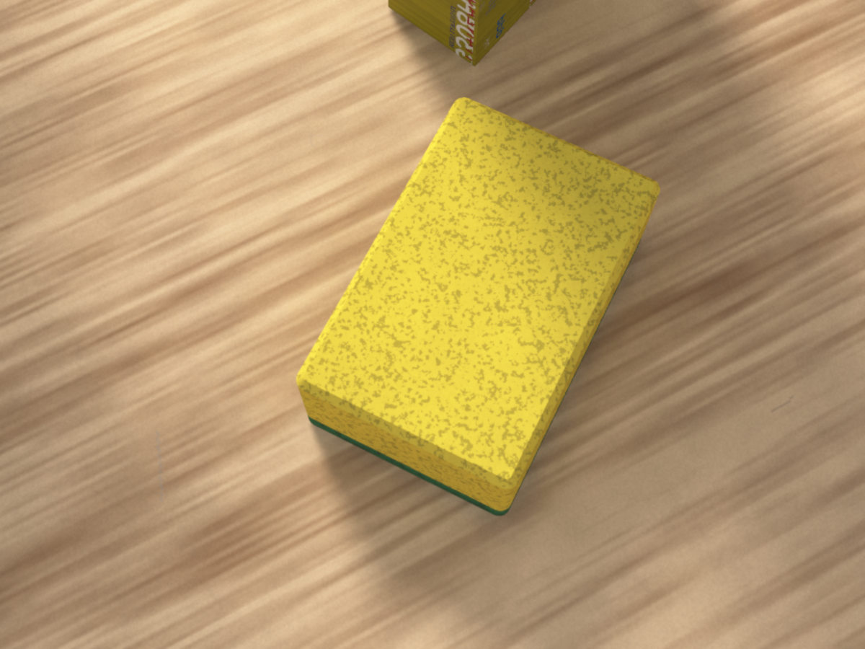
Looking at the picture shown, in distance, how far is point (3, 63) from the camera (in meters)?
0.380

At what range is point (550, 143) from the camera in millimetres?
329

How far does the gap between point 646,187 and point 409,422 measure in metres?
0.093

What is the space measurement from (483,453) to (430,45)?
15.0cm

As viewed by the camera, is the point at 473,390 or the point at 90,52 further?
the point at 90,52

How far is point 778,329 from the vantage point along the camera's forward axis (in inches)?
13.72

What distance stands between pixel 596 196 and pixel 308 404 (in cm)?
9.6

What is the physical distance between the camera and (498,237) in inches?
12.56

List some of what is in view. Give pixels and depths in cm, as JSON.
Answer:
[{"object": "sponge", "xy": [477, 304], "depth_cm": 31.2}]

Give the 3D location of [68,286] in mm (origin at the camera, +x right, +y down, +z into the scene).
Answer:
(-108, -11, 353)

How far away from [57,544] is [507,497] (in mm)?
125

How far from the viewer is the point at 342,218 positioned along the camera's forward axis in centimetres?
36.1

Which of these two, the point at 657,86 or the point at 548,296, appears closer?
the point at 548,296

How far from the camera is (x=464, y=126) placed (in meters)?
0.331

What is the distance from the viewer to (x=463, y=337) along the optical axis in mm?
309

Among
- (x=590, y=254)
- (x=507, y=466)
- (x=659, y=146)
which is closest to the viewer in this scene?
(x=507, y=466)

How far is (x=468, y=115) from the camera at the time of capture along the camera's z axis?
332 millimetres

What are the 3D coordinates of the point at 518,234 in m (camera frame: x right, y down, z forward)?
(0.023, -0.024, 0.319)
